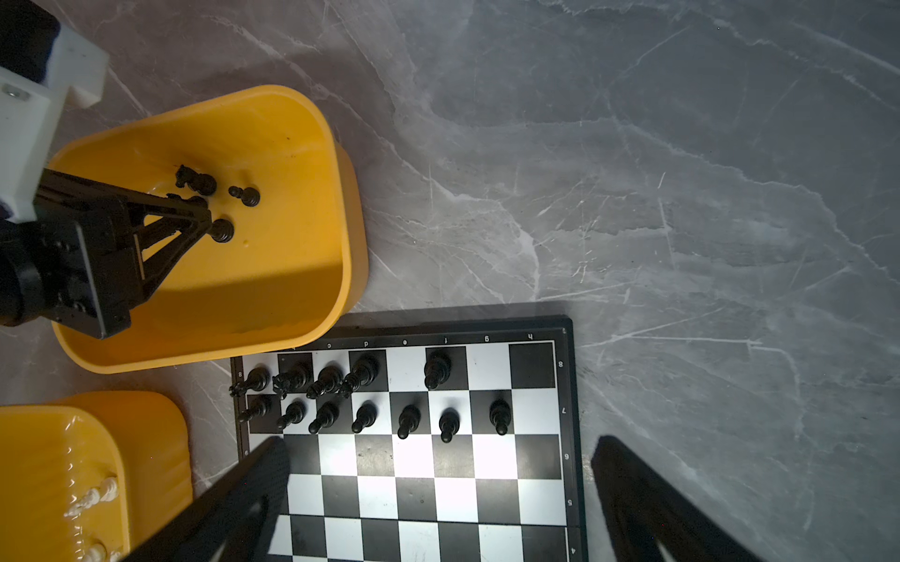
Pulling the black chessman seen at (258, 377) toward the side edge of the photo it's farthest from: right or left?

right

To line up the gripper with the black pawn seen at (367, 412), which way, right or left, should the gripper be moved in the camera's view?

left

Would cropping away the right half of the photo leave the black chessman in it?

yes

